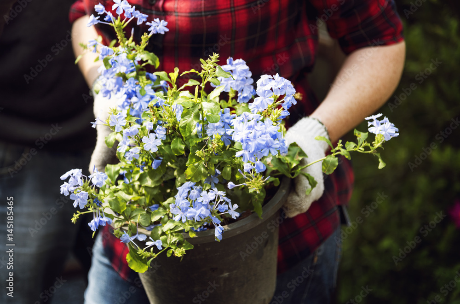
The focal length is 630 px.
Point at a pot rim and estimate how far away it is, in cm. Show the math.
Position in the image: (241, 223)
Opposite edges: (121, 227), (287, 195)
Apparent size = sqrt((287 - 121)^2 + (227 - 195)^2) = 169 px
Real size ≈ 26.9 cm
Depth = focal length * real size / apparent size = 630 * 26.9 / 169 = 100.3 cm
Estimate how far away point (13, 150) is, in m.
1.57
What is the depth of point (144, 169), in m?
1.03
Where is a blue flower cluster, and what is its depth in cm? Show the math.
Position in the image: (202, 205)
Opposite edges: (175, 199), (239, 214)
Apparent size = sqrt((239 - 175)^2 + (214 - 199)^2) = 66 px
Real size ≈ 9.9 cm
Depth = focal length * real size / apparent size = 630 * 9.9 / 66 = 94.5 cm
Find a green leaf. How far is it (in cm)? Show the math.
Position in the image: (189, 119)
Opposite edges: (182, 135), (196, 103)
Apparent size = sqrt((196 - 182)^2 + (135 - 103)^2) = 35 px
Real size ≈ 5.2 cm
Depth = focal length * real size / apparent size = 630 * 5.2 / 35 = 93.6 cm
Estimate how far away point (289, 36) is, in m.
1.24
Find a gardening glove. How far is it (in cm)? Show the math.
Position in the image: (314, 170)
Opposite edges: (301, 213), (311, 118)
Apparent size = sqrt((311 - 301)^2 + (213 - 118)^2) = 96 px
Real size ≈ 16.8 cm
Depth = focal length * real size / apparent size = 630 * 16.8 / 96 = 110.2 cm
